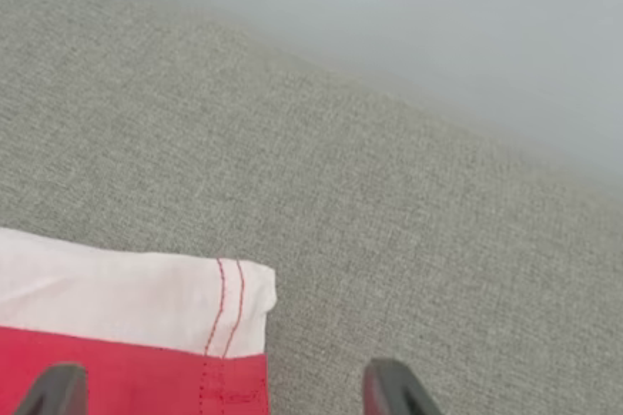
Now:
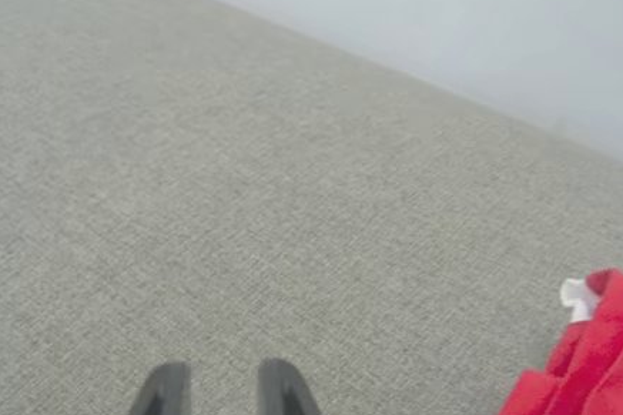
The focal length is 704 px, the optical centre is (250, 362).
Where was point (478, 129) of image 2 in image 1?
out of view
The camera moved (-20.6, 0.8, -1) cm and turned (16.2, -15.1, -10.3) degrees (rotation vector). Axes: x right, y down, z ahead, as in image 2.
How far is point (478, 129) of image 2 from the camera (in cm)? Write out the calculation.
Same point in image 1: out of view, so can't triangulate
Estimated depth ≈ 31.9 cm
